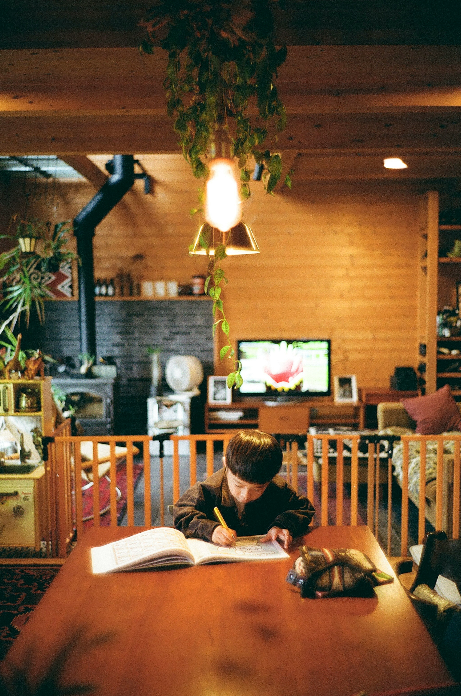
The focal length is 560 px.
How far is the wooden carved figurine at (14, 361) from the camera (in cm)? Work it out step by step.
Endpoints: (18, 334), (17, 378)
Physical span ≈ 30.4 cm
Span in pixels = √((18 - 17)² + (378 - 334)²) = 44 px
Distance from the camera = focal length · physical span / span in pixels = 560 · 30.4 / 44 = 386.9 cm
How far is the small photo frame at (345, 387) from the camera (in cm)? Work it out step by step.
Endpoints: (346, 375), (346, 403)
Physical span ≈ 33.6 cm
Span in pixels = 403 - 375 = 28 px
Distance from the camera = focal length · physical span / span in pixels = 560 · 33.6 / 28 = 672.0 cm
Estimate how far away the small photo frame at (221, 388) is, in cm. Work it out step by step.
Endpoints: (219, 375), (219, 404)
Physical span ≈ 33.0 cm
Span in pixels = 404 - 375 = 29 px
Distance from the camera = focal length · physical span / span in pixels = 560 · 33.0 / 29 = 637.2 cm
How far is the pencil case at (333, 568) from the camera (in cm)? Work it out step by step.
Endpoints: (286, 577), (392, 577)
Physical span ≈ 30.6 cm
Span in pixels = 392 - 286 = 106 px
Distance from the camera = focal length · physical span / span in pixels = 560 · 30.6 / 106 = 161.7 cm
